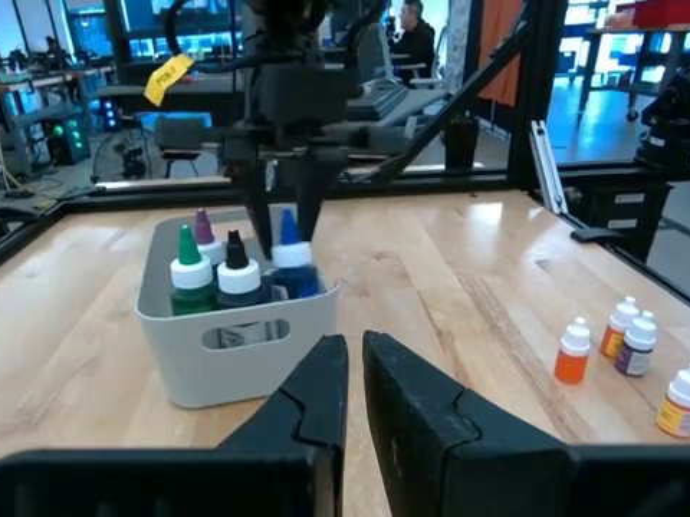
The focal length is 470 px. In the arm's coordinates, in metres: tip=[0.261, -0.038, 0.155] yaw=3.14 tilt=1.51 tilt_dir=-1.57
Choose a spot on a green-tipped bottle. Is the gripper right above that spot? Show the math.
Green-tipped bottle: pixel (191, 267)
Going straight down, the gripper lands: below the picture
Offset right in the picture ~ -0.086 m
Offset up in the picture ~ 0.181 m
Picture right, in the arm's axes = (cos(yaw), sin(yaw)) = (cos(3.14), sin(3.14)) = (-1.000, 0.002)
Picture up, in the arm's axes = (-sin(yaw), cos(yaw)) = (-0.002, -1.000)
Move = offset right * picture right + offset up * picture up = -0.086 * (-1.000, 0.002) + 0.181 * (-0.002, -1.000) = (0.086, -0.181) m
Target = tip + move = (0.261, -0.038) + (0.086, -0.181) = (0.347, -0.219) m
Distance to move = sqrt(0.086**2 + (-0.181)**2) = 0.200 m
Lined up (within 0.02 m)? 0.200 >= 0.02, so no
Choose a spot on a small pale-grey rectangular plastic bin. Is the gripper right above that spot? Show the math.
Small pale-grey rectangular plastic bin: pixel (210, 375)
Going straight down, the gripper lands: below the picture
Offset right in the picture ~ -0.078 m
Offset up in the picture ~ 0.158 m
Picture right, in the arm's axes = (cos(yaw), sin(yaw)) = (cos(3.14), sin(3.14)) = (-1.000, 0.002)
Picture up, in the arm's axes = (-sin(yaw), cos(yaw)) = (-0.002, -1.000)
Move = offset right * picture right + offset up * picture up = -0.078 * (-1.000, 0.002) + 0.158 * (-0.002, -1.000) = (0.078, -0.158) m
Target = tip + move = (0.261, -0.038) + (0.078, -0.158) = (0.339, -0.196) m
Distance to move = sqrt(0.078**2 + (-0.158)**2) = 0.176 m
Lined up (within 0.02 m)? 0.176 >= 0.02, so no
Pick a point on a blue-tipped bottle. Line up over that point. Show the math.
Blue-tipped bottle: pixel (293, 277)
Going straight down, the gripper lands: below the picture
Offset right in the picture ~ -0.022 m
Offset up in the picture ~ 0.199 m
Picture right, in the arm's axes = (cos(yaw), sin(yaw)) = (cos(3.14), sin(3.14)) = (-1.000, 0.002)
Picture up, in the arm's axes = (-sin(yaw), cos(yaw)) = (-0.002, -1.000)
Move = offset right * picture right + offset up * picture up = -0.022 * (-1.000, 0.002) + 0.199 * (-0.002, -1.000) = (0.022, -0.199) m
Target = tip + move = (0.261, -0.038) + (0.022, -0.199) = (0.283, -0.237) m
Distance to move = sqrt(0.022**2 + (-0.199)**2) = 0.200 m
Lined up already (within 0.02 m)? 0.200 >= 0.02, so no
